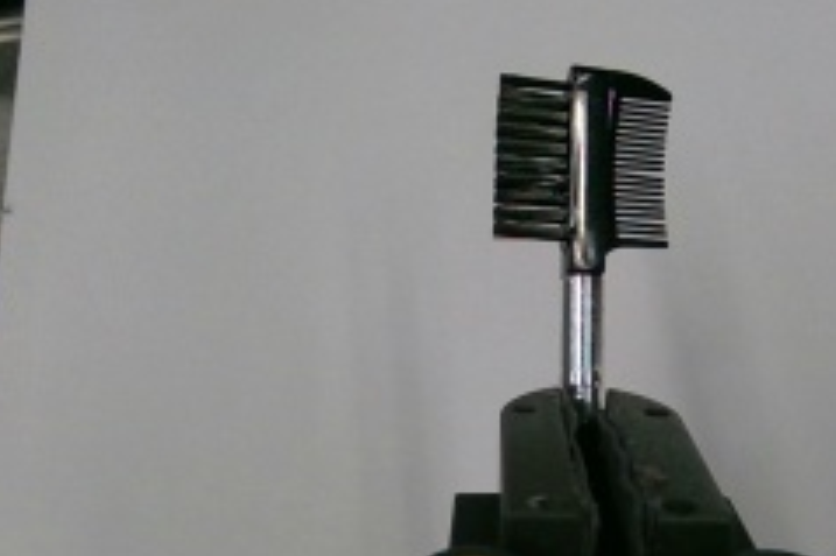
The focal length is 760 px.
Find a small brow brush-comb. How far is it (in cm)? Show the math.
Position in the image: (582, 127)
Edge pixels: (575, 400), (584, 68)
Size in the image = √((584 − 575)² + (400 − 68)²) = 332 px
Physical size ≈ 4.7 cm
Depth = focal length × physical size ÷ size in the image = 760 × 4.7 ÷ 332 = 10.8 cm
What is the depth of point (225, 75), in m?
0.244
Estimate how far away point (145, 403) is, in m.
0.201
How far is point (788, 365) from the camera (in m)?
0.200
